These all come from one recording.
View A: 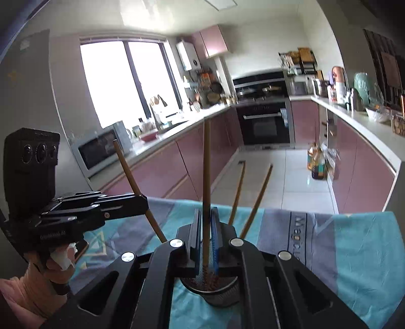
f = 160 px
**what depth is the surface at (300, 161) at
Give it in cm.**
The camera is 175cm from the surface at (300, 161).

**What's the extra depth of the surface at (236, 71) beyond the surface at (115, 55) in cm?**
Just about 111cm.

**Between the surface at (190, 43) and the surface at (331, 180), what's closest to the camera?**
The surface at (331, 180) is closer to the camera.

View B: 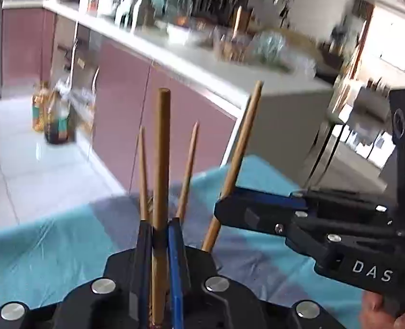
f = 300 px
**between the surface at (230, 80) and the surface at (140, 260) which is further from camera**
The surface at (230, 80), by depth.

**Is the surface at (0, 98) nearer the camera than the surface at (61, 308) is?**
No

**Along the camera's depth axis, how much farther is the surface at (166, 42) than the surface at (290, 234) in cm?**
The gap is 84cm.

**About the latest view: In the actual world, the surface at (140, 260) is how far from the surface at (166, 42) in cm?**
Close to 106cm.

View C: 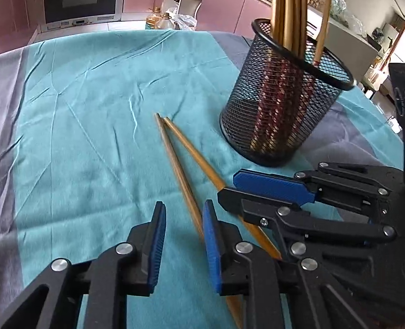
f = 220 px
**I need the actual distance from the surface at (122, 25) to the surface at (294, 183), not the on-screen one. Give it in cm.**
Around 232cm.

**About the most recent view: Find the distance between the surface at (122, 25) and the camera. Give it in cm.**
Approximately 175cm.

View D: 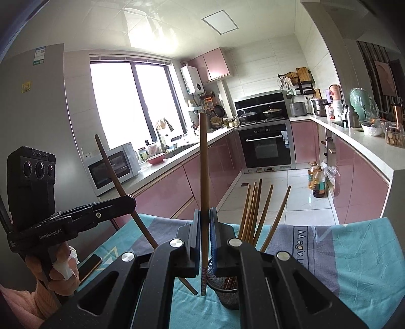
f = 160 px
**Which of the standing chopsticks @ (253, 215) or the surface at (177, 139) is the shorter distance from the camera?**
The closer one is the standing chopsticks @ (253, 215).

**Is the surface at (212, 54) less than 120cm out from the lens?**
No

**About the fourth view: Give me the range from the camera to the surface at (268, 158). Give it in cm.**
230cm, roughly.

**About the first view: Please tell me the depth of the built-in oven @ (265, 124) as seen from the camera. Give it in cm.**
210cm from the camera.

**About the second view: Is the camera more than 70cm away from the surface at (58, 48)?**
Yes

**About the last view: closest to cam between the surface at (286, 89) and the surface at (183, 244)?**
Going with the surface at (183, 244).

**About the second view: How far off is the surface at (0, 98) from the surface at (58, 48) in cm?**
About 70cm.

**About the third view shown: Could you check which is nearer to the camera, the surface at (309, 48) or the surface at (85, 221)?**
The surface at (85, 221) is nearer.

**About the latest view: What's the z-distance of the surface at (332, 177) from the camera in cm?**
It's roughly 109cm from the lens.

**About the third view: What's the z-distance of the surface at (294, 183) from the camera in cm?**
Its depth is about 13cm.

